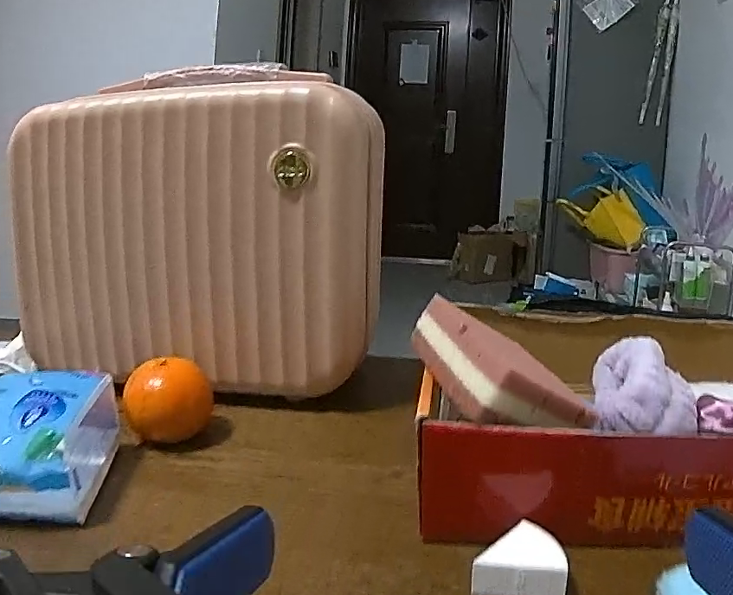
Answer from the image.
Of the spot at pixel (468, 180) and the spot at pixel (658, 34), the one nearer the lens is the spot at pixel (658, 34).
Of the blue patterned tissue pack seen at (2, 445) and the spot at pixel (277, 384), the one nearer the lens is the blue patterned tissue pack seen at (2, 445).
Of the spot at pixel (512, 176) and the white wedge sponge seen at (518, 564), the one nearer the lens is the white wedge sponge seen at (518, 564).
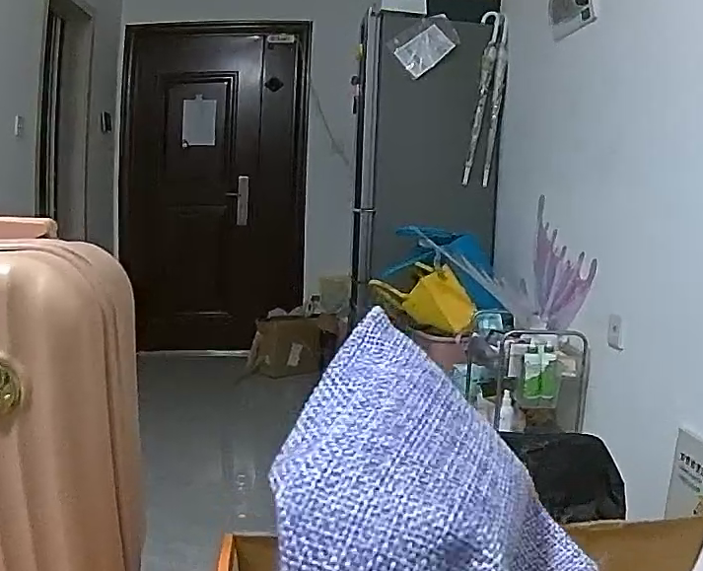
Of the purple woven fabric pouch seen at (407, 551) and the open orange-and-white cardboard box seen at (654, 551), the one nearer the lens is the purple woven fabric pouch.
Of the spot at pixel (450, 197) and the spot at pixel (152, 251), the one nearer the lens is the spot at pixel (450, 197).
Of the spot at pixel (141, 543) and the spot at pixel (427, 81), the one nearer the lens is the spot at pixel (141, 543).
